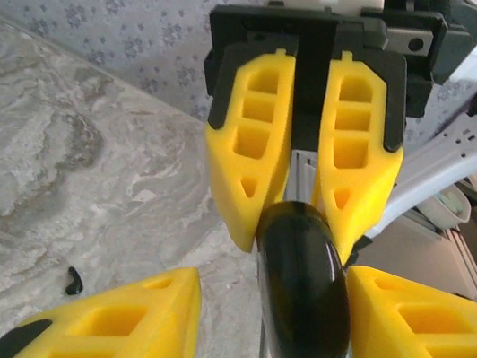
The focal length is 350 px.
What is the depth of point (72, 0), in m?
0.648
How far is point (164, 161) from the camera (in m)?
0.566
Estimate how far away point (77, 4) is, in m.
0.652
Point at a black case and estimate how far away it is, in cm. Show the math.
Pixel: (303, 293)
Endpoints: (260, 290), (344, 282)
Size in pixels = √((344 − 260)² + (290 − 282)²) = 84 px
Real size ≈ 2.1 cm
Distance = focal length × real size / size in pixels = 350 × 2.1 / 84 = 8.8 cm
